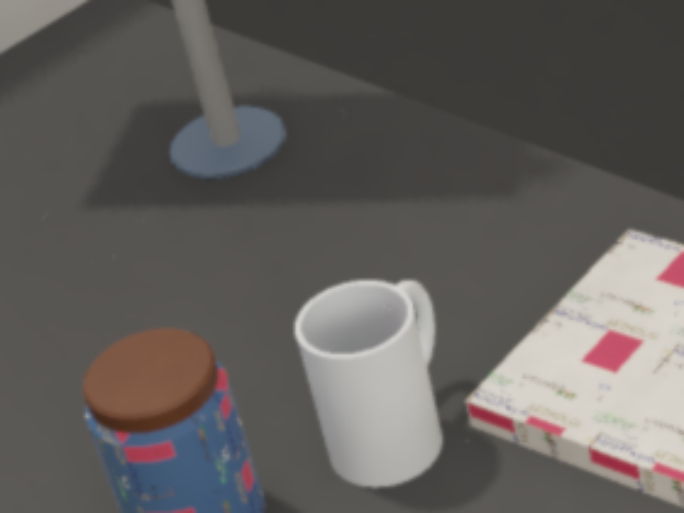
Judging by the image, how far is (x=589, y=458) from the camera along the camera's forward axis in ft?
3.576

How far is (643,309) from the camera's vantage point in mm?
1171

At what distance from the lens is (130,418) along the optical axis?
1.029 metres

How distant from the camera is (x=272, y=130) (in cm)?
144.8

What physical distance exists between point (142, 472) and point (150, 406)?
0.043 meters

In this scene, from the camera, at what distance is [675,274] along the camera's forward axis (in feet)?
3.909

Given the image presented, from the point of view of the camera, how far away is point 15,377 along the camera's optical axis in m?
1.278

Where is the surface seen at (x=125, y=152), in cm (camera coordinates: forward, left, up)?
(148.0, 16.9, 8.1)

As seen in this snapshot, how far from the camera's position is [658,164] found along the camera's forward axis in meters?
2.562

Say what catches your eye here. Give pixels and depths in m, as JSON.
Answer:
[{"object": "jar", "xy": [172, 448], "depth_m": 1.039}]

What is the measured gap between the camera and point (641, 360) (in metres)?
1.133

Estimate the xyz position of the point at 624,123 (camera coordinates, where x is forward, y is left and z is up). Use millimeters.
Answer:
(2657, -399, 188)
